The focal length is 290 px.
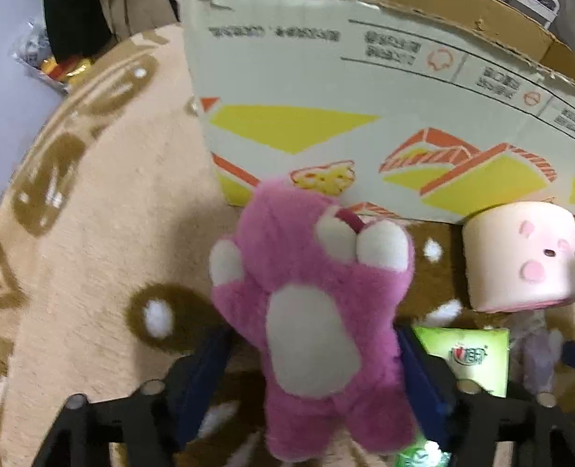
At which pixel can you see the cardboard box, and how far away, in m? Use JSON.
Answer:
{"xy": [361, 90], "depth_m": 0.081}

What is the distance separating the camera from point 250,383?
120 mm

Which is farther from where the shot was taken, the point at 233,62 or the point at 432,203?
the point at 432,203

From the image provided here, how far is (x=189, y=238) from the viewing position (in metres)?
0.15

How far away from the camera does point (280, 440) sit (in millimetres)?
92

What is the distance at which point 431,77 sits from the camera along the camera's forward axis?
0.231 ft

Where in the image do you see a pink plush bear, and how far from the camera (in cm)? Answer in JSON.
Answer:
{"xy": [315, 305], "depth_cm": 9.3}

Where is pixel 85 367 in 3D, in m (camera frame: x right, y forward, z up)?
(-0.114, 0.118, -0.070)

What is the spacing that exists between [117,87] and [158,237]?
7.14 inches

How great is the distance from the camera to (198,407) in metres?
0.08

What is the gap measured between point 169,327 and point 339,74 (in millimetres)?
130

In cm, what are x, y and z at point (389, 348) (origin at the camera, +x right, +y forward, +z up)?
(3.5, 9.0, -4.0)

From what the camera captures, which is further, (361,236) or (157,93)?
(157,93)

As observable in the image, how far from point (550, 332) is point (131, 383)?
10.40 inches

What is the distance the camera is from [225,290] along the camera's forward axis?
0.346 feet

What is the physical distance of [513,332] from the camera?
0.13 metres

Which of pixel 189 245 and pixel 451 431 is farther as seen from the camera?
pixel 189 245

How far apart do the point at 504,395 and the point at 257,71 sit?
16.6 centimetres

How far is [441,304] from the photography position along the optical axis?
139 millimetres
